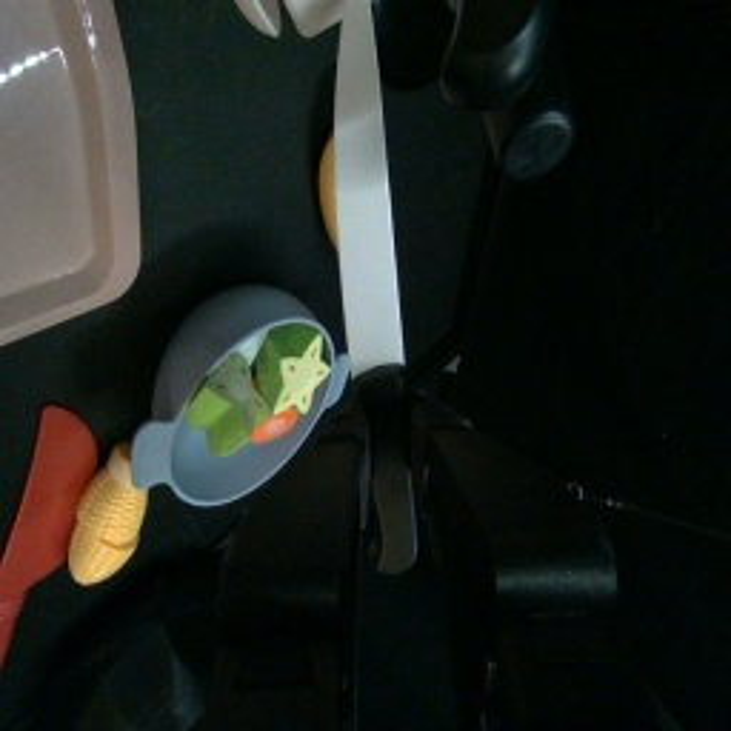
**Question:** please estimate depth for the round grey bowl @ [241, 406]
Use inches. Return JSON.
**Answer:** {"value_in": 9.8}

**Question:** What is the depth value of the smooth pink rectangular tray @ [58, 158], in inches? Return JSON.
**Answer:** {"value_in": 7.5}

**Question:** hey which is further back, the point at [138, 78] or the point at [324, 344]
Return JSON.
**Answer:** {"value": "point at [324, 344]"}

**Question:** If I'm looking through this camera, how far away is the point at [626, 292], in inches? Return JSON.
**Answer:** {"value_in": 15.5}

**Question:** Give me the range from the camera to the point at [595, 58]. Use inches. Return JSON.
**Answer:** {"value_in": 13.9}

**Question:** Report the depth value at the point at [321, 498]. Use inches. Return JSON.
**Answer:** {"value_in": 3.4}

